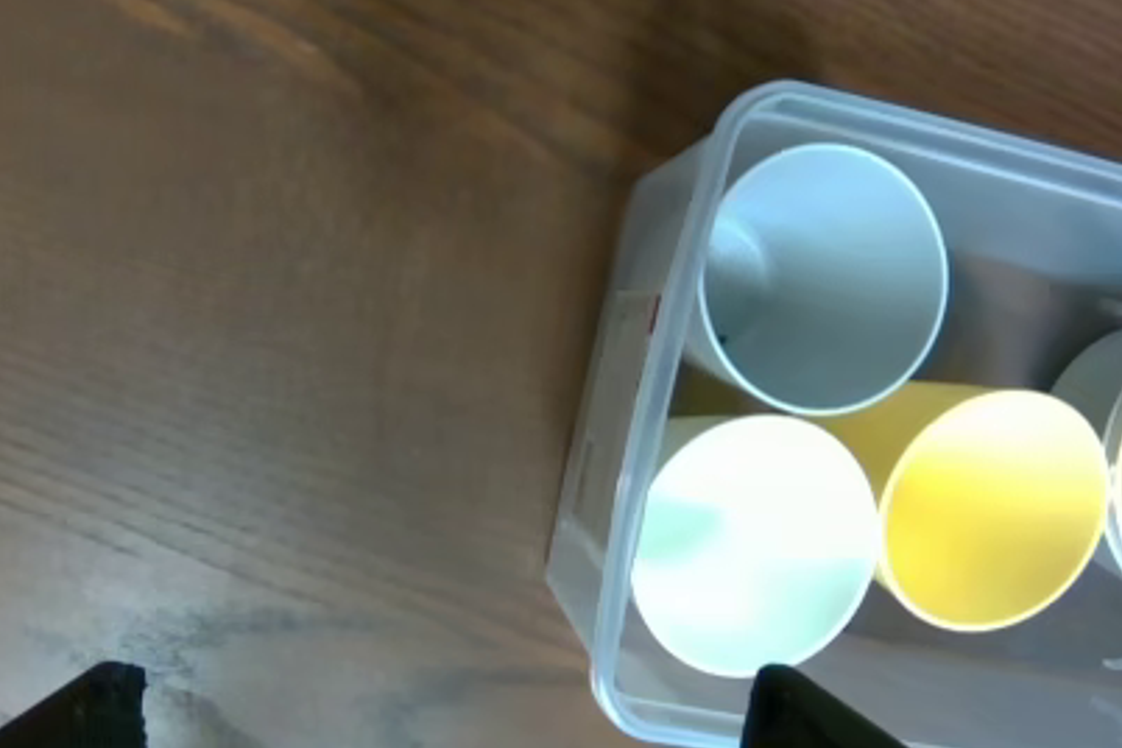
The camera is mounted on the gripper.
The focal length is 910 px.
To drag a cursor across this photo from the yellow cup at (986, 461) to the white cup at (763, 531), which way would you move the mouse, right or left?
left
From the camera's view, which side of the yellow cup at (986, 461) should you push, right or left, to slide it toward the white cup at (763, 531)?
right
